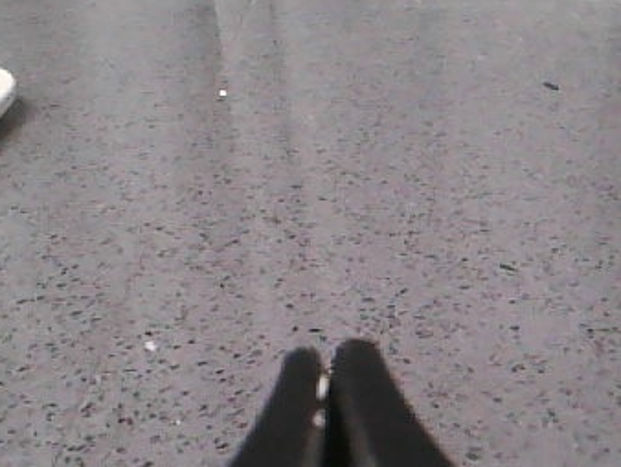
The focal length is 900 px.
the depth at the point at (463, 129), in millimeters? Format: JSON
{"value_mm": 397}
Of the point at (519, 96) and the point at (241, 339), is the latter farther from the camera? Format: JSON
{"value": false}
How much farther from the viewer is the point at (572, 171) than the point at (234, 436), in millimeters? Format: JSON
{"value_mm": 128}
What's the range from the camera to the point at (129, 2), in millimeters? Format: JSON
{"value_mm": 577}
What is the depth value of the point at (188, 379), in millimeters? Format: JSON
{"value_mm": 251}
